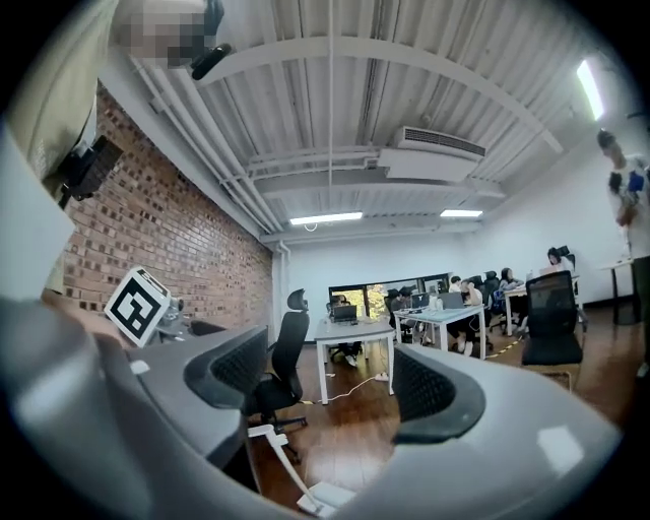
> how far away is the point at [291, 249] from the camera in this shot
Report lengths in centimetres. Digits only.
365.7
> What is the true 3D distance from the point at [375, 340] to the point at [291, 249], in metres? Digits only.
2.895
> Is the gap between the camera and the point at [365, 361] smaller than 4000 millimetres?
Yes.
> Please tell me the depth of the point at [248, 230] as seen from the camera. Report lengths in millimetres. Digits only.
2497
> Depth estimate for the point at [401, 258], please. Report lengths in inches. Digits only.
140.7
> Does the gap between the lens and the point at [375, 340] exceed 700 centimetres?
No.
